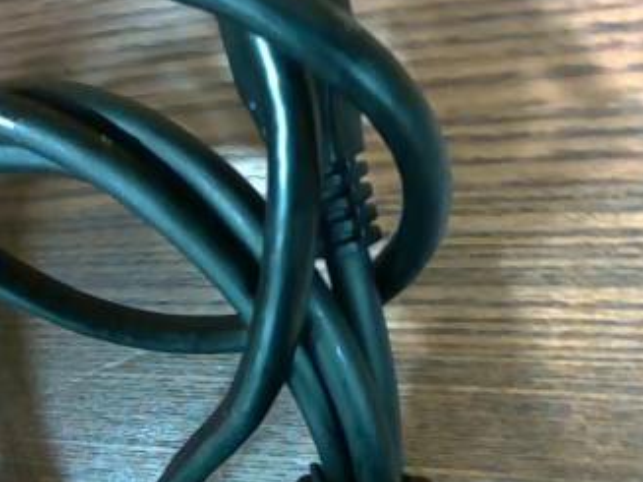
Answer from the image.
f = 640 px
How far away from the viewer does the spot at (252, 481) sit?
Options: 180 millimetres | 117 millimetres
117 millimetres
How far away from the viewer does the spot at (586, 394) sit?
Options: 94 millimetres | 190 millimetres
94 millimetres
How far away from the viewer does the spot at (146, 463) sit?
Options: 181 millimetres | 125 millimetres | 86 millimetres | 59 millimetres
125 millimetres
How far away from the viewer does the spot at (496, 270) sit?
Options: 145 millimetres | 96 millimetres
96 millimetres
How far away from the viewer does the spot at (618, 378) sit?
Options: 395 millimetres | 190 millimetres | 92 millimetres
92 millimetres
How far away from the viewer does the spot at (16, 337) sit?
Options: 131 millimetres | 271 millimetres
131 millimetres
What is the depth value of the spot at (280, 134)?
Options: 40 millimetres | 67 millimetres
67 millimetres
